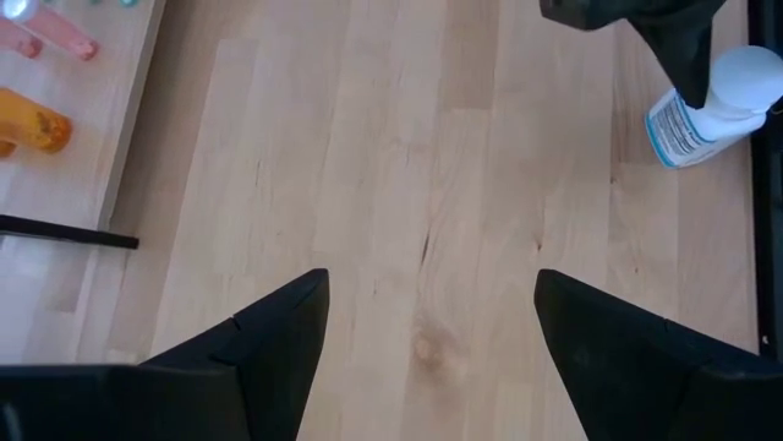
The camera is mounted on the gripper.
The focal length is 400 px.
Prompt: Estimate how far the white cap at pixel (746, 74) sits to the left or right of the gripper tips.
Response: 18.7 cm to the right

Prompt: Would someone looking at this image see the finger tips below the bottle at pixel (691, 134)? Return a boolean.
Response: True

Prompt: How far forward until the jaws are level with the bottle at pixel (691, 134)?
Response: Approx. 16.1 cm

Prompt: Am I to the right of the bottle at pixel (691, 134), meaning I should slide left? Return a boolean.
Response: False

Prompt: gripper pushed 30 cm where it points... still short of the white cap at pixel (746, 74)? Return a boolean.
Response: False

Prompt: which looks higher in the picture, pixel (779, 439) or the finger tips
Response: The finger tips

